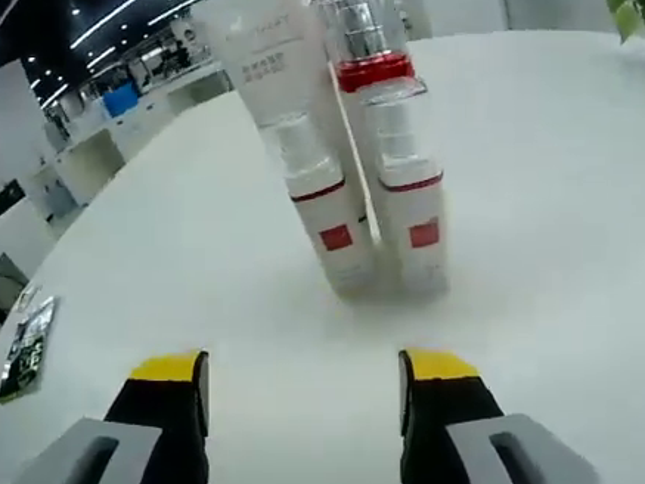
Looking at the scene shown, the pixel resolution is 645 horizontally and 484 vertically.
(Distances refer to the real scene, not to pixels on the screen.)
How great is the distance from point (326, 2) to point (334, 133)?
67 mm

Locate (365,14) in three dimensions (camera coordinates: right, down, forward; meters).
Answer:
(0.021, -0.101, 0.112)

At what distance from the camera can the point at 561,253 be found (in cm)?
16.1

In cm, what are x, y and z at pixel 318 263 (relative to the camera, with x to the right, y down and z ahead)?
(-0.3, 1.5, 22.4)

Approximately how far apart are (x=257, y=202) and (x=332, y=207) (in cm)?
17.9

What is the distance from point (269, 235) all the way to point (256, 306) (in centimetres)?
7.5

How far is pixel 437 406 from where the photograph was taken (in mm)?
74

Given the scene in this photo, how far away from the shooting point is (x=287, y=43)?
0.126m

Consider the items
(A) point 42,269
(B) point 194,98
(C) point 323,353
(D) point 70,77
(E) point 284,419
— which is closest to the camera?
(E) point 284,419

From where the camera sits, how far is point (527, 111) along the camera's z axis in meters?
0.296

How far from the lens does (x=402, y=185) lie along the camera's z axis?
130mm

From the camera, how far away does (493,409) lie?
0.067 m

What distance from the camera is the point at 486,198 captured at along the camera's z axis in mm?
219

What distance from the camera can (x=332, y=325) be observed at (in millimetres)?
183

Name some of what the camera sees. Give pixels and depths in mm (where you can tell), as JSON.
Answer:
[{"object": "white table", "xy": [595, 238]}, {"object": "red collar", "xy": [375, 73], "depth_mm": 122}, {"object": "white tube", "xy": [267, 58], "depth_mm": 130}]

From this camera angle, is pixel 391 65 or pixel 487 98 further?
pixel 487 98

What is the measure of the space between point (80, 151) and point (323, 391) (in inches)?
152.07

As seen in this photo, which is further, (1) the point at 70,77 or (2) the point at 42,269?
(1) the point at 70,77
